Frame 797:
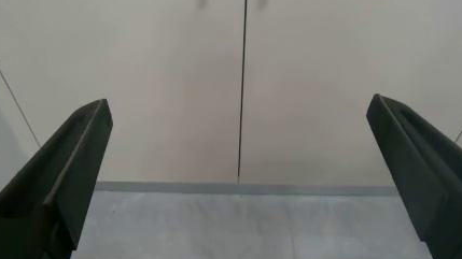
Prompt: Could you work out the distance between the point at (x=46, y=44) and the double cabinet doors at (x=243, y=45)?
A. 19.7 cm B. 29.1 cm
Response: B

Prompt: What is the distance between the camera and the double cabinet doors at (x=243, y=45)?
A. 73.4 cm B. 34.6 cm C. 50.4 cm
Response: C

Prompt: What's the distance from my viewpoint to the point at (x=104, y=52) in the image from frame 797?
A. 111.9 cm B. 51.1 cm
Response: B

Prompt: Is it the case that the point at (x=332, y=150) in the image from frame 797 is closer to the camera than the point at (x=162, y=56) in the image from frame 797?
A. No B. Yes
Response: A

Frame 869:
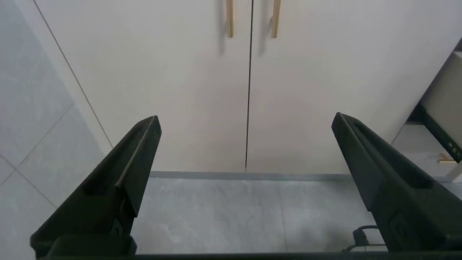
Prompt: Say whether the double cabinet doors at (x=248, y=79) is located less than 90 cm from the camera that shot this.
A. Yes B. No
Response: A

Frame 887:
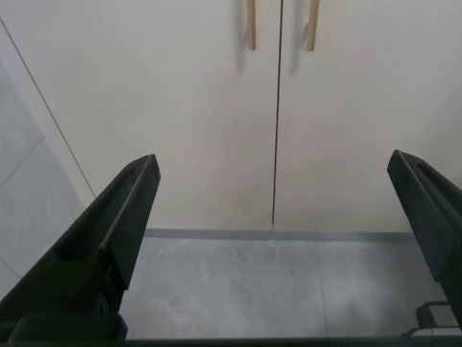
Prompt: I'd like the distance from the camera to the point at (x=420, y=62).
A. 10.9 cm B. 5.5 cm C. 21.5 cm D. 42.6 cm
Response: D

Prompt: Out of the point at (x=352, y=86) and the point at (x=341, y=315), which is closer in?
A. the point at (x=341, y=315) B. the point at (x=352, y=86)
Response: B

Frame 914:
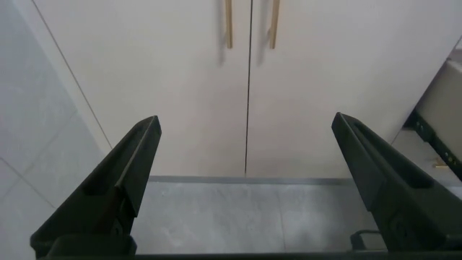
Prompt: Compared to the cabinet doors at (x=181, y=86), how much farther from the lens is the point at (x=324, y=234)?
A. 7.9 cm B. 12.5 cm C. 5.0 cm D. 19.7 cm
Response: D

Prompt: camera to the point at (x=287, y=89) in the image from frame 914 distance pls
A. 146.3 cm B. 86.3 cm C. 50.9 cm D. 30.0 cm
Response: C

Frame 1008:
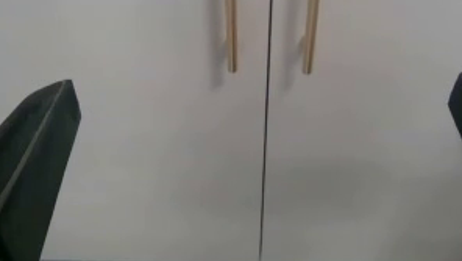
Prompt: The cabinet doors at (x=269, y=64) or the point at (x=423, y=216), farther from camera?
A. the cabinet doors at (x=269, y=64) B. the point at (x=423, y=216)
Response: B

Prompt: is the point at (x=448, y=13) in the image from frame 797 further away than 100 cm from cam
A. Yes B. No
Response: B

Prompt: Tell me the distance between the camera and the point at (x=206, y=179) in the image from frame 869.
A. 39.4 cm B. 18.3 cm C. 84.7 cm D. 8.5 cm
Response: C

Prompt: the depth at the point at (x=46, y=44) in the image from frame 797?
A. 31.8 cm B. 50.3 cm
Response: B

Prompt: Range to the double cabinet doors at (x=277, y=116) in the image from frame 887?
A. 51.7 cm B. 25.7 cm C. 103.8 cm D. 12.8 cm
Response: A

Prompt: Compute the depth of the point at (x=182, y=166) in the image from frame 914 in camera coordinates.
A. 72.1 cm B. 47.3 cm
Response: A

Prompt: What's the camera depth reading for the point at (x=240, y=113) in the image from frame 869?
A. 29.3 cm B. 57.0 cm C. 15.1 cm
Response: B

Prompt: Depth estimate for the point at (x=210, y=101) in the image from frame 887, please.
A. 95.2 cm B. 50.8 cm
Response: B

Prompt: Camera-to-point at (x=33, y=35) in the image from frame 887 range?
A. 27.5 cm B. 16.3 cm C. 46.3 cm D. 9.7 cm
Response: C

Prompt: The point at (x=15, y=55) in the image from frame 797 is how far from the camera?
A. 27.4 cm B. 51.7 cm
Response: B

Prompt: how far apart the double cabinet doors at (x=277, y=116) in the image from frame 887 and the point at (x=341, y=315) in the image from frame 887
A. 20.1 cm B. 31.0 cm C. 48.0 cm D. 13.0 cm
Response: C

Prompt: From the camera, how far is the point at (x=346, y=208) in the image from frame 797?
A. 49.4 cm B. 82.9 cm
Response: B

